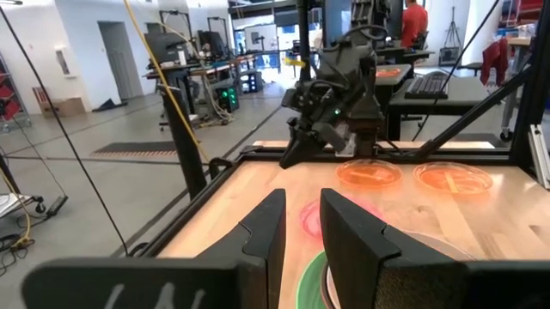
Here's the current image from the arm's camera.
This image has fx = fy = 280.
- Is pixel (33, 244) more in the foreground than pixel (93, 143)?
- Yes
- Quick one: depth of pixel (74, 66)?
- 5.79 meters
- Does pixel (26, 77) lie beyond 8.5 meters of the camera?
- No
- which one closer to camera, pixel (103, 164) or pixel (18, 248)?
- Pixel (18, 248)
